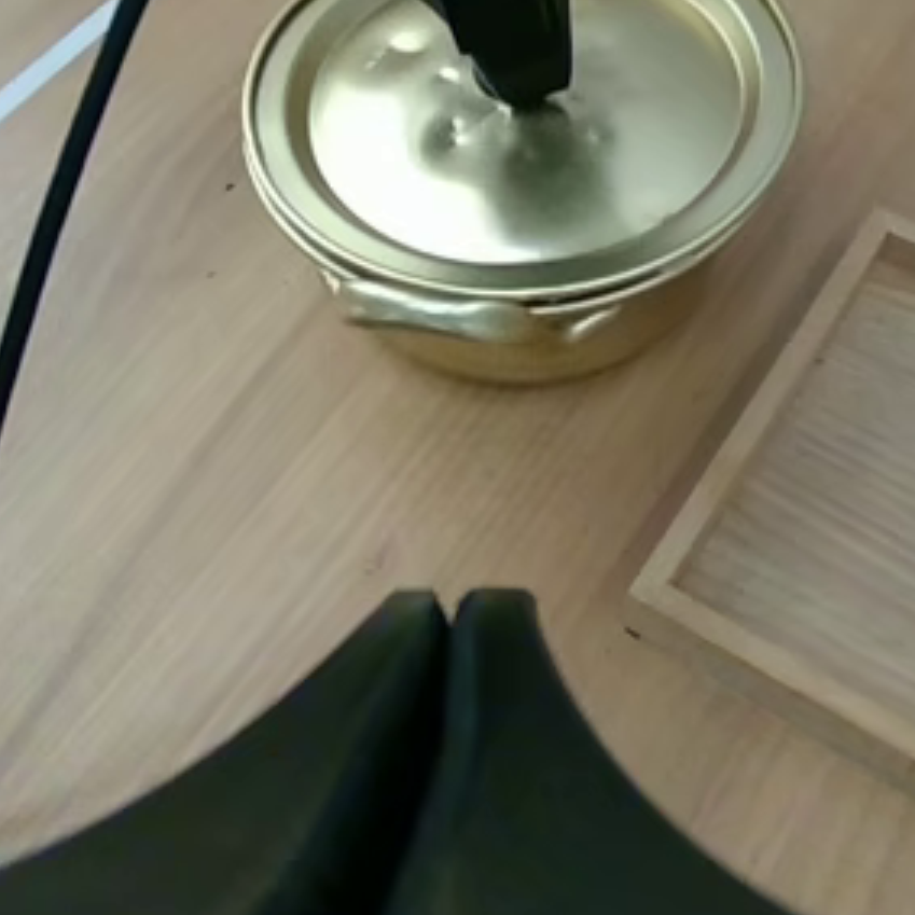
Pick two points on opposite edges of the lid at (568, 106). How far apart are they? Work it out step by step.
True span ~ 16.6 cm
Edges: (251, 166), (798, 63)
Apparent span = sqrt((798 - 251)**2 + (166 - 63)**2) = 557 px
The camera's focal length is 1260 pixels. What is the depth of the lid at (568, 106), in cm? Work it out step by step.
Depth = focal length * true span / apparent span = 1260 * 16.6 / 557 = 37.6 cm
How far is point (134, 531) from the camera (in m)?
0.376
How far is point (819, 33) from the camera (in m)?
0.499
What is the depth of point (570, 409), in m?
0.399
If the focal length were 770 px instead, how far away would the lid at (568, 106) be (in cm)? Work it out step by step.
Depth = focal length * true span / apparent span = 770 * 16.6 / 557 = 22.9 cm
